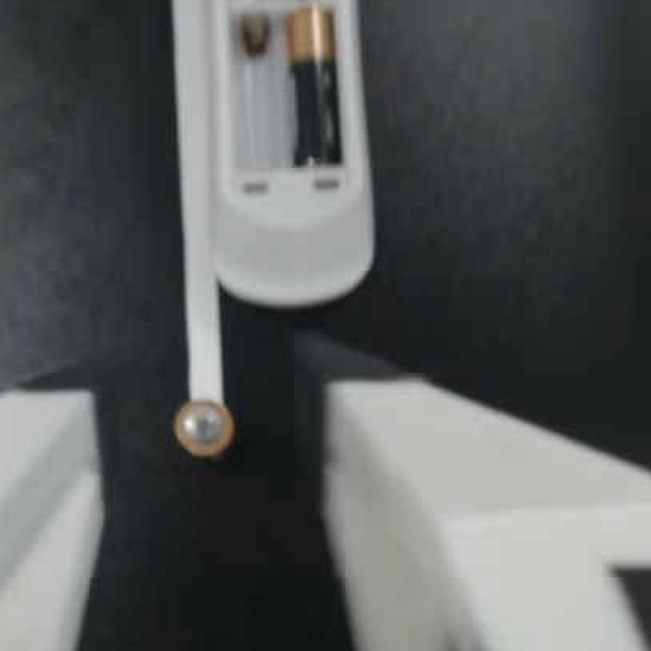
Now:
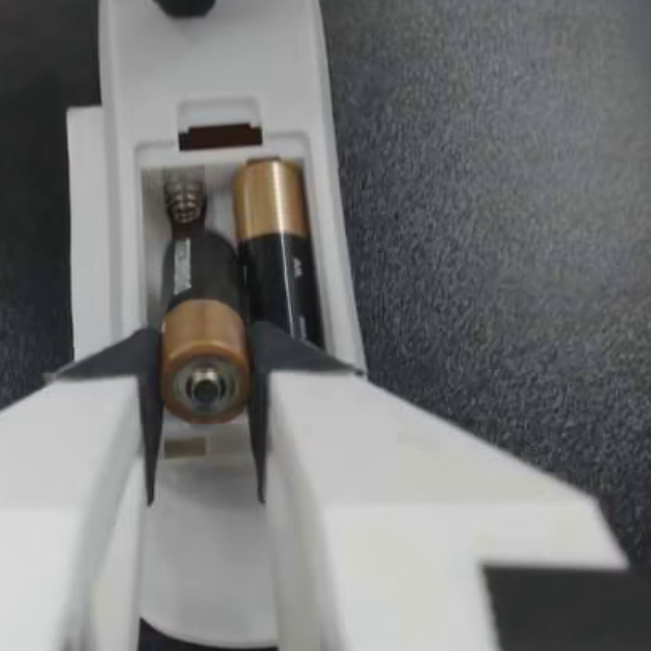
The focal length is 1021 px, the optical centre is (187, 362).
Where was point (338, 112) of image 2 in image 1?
out of view
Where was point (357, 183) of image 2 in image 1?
[370, 15]
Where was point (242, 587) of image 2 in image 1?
[285, 279]
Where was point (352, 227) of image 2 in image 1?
[365, 49]
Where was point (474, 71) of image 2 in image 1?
out of view
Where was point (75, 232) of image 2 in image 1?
[178, 49]
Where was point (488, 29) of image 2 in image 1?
out of view
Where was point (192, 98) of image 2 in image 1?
out of view
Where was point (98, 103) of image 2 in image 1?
out of view
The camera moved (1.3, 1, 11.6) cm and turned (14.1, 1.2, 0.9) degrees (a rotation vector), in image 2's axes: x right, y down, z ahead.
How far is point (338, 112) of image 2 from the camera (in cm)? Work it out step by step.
In image 1: out of view, so can't triangulate
Depth by eye ≈ 22.1 cm
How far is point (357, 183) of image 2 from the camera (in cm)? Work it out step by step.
In image 1: (370, 15)
Lens distortion: small
Without the rotation = (370, 15) rotated by (-14.1, -1.2, -0.9) degrees = (336, 277)
Shift in y = 277 − 183 = 94 px
Pixels from centre = 277 − 362 = -85 px
Depth = (focal length × move down − pixels from centre × move ahead) / shift = (1021 × 1 − (-85) × 11.6) / 94 = (1021 − (-986)) / 94 = 2007 / 94 = 21.4 cm
